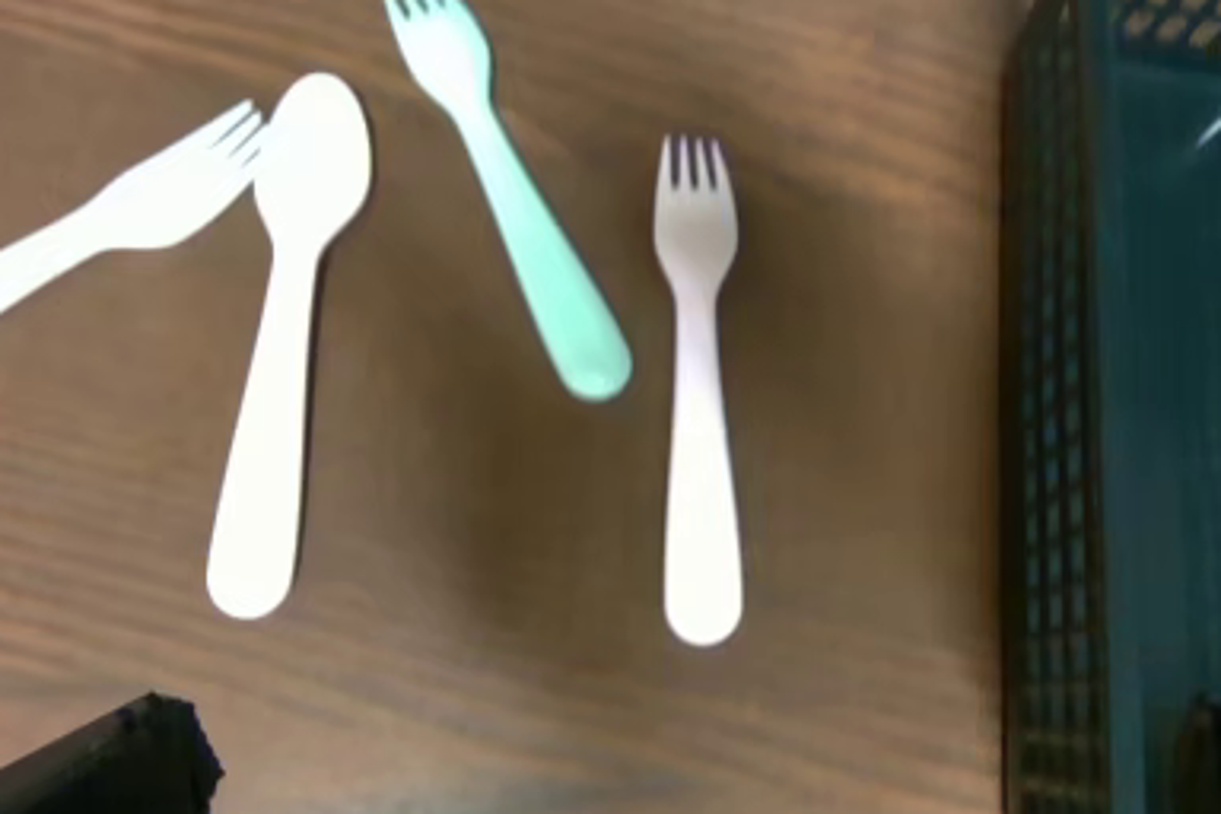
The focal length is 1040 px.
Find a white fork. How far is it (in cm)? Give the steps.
Position in the image: (694, 195)
Endpoints: (694, 141), (703, 643)
Size in the image = √((703 - 694)² + (643 - 141)²) = 502 px
Actual size ≈ 15.9 cm
Depth = focal length · actual size / size in the image = 1040 · 15.9 / 502 = 32.9 cm
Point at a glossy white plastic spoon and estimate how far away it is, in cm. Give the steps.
Position in the image: (313, 170)
Endpoints: (227, 613), (332, 76)
Size in the image = √((332 - 227)² + (613 - 76)²) = 547 px
Actual size ≈ 16.6 cm
Depth = focal length · actual size / size in the image = 1040 · 16.6 / 547 = 31.6 cm
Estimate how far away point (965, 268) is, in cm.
33.7
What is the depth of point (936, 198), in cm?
34.3
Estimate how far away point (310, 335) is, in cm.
30.3
